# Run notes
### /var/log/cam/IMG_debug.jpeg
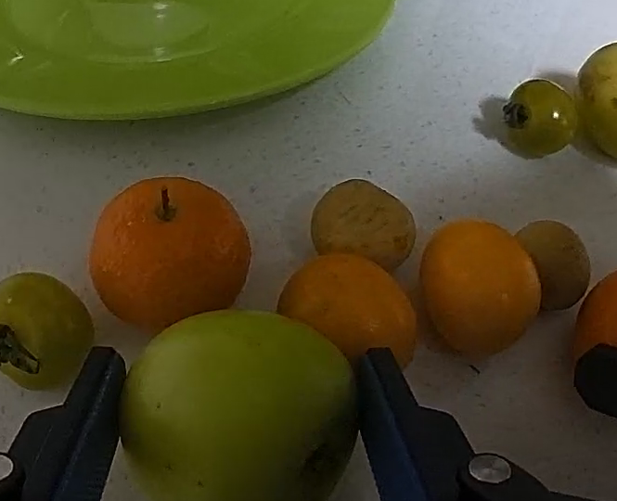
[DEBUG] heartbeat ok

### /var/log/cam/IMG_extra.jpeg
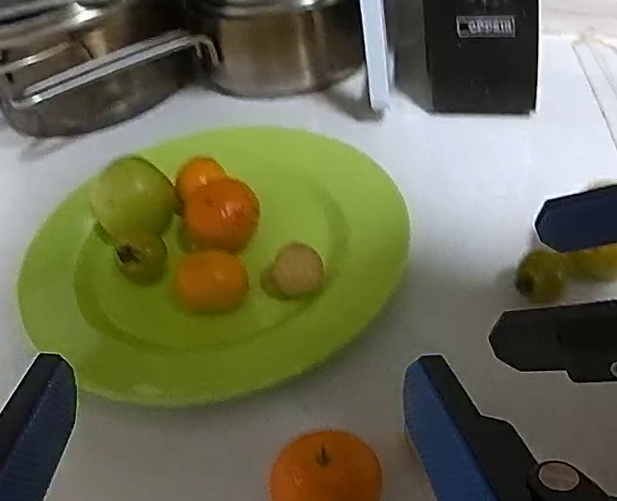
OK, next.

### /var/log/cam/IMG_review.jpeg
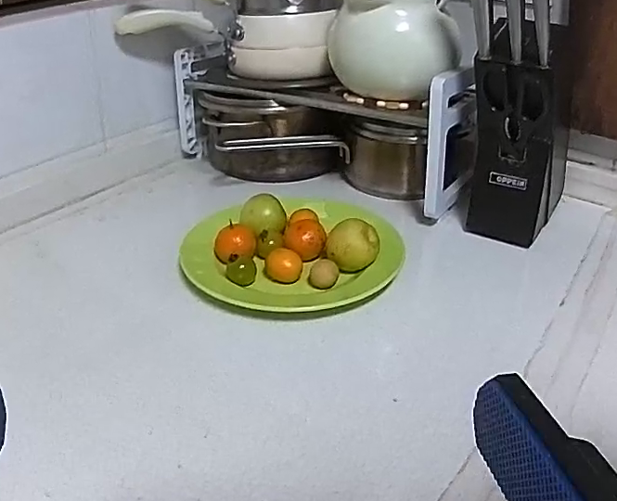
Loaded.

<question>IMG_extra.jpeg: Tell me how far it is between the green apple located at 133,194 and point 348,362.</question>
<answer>153 mm</answer>
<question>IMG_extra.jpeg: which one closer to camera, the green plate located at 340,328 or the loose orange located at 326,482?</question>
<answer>the loose orange</answer>
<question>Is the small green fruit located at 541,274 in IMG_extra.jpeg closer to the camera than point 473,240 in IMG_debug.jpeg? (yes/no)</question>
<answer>no</answer>
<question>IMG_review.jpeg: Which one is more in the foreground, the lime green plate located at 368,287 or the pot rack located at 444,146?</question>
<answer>the lime green plate</answer>
